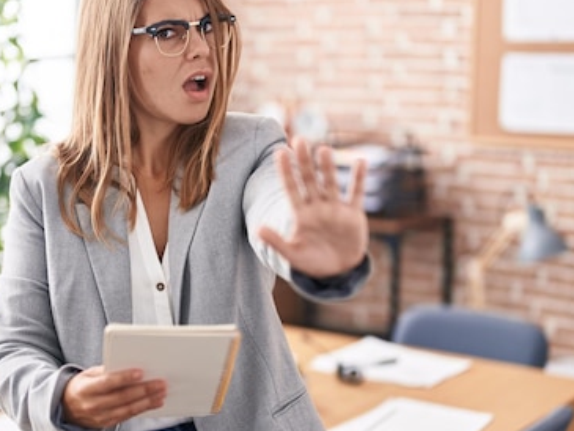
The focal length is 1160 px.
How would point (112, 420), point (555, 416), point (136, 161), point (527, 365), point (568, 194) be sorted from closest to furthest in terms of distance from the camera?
1. point (112, 420)
2. point (136, 161)
3. point (555, 416)
4. point (527, 365)
5. point (568, 194)

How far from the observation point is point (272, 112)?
5460mm

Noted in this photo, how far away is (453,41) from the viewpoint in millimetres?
5334

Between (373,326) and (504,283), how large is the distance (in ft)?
2.39

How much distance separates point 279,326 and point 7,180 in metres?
2.56

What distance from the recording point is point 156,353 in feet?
5.35

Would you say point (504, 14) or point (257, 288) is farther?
point (504, 14)

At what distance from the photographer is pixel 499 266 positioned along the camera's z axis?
17.6ft

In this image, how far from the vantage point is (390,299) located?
5588mm

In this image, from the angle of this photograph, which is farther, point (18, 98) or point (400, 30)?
point (400, 30)

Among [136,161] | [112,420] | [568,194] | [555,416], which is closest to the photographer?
[112,420]

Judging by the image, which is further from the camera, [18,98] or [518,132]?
[518,132]

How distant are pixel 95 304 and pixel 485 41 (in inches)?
144

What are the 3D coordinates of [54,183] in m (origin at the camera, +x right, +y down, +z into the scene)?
(-0.39, -0.05, 1.95)

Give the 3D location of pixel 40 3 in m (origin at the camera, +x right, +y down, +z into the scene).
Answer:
(-1.13, -0.97, 5.29)

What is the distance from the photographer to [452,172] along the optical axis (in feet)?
17.7

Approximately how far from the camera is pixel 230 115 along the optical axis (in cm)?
209

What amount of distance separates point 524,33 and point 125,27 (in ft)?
11.4

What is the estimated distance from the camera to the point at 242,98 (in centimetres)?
594

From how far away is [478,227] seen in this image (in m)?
5.36

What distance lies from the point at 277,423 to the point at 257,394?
0.06m

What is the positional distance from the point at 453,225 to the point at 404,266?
338mm

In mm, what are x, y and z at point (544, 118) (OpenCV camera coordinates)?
(1117, -419, 5131)
